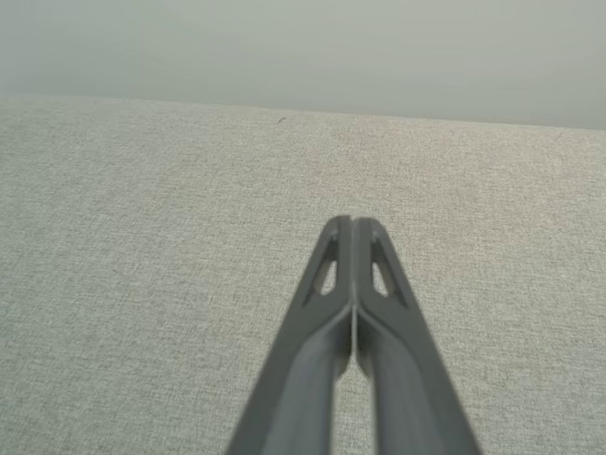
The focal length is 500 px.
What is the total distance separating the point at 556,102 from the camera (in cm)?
61.3

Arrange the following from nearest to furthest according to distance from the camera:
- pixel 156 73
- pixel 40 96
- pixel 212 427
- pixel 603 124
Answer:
pixel 212 427, pixel 40 96, pixel 603 124, pixel 156 73

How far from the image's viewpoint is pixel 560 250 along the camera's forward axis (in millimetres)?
312

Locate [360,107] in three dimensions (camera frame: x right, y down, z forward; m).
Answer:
(0.082, -0.171, 0.691)

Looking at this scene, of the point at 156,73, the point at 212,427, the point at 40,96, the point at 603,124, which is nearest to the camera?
the point at 212,427

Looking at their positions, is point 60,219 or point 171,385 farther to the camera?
point 60,219

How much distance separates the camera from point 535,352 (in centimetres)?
25.8

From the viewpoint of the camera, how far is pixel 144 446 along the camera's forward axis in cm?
23.4

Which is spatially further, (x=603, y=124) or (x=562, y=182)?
(x=603, y=124)

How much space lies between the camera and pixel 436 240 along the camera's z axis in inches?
12.63

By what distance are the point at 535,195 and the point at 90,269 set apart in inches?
12.26

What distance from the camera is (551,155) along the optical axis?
1.338 feet

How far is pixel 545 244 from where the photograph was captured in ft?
1.037

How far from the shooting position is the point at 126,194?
1.201ft

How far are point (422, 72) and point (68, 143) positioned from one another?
43.3cm

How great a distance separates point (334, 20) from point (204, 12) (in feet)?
0.597

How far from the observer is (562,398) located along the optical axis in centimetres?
23.8

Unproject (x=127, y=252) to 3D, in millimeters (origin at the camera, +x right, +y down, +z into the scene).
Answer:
(-111, 15, 321)

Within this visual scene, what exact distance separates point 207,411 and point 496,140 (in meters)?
0.335

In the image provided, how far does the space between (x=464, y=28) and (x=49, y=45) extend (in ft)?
2.045

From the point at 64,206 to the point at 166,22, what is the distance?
1.385 ft

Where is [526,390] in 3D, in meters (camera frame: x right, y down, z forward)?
(0.110, 0.080, 0.242)

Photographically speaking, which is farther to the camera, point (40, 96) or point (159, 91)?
point (159, 91)
